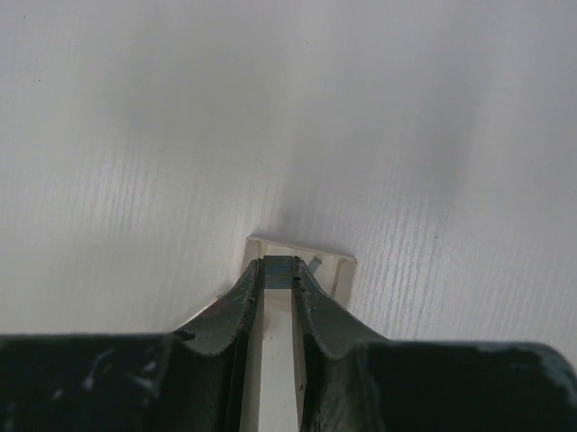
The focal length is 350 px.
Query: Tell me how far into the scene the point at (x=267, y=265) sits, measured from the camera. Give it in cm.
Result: 14.6 cm
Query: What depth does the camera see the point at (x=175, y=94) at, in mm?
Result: 170 mm
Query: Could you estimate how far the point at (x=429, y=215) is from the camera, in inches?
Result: 6.5 in
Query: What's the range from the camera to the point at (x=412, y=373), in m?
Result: 0.032 m
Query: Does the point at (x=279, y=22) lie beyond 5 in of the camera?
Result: yes
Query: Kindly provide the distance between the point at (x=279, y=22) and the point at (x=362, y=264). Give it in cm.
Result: 12.1 cm
